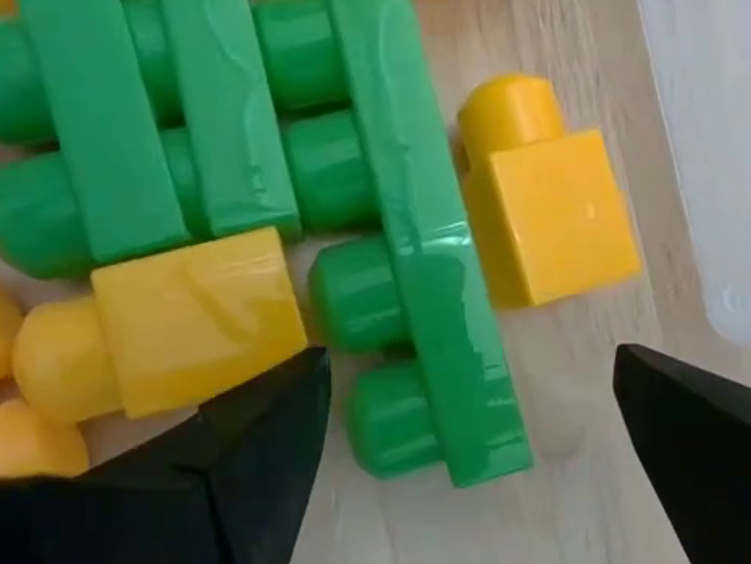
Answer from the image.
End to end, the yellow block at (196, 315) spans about six centimetres.
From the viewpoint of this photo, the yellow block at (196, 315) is eleven centimetres away.
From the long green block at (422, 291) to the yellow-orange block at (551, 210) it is four centimetres.
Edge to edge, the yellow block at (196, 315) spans three centimetres.
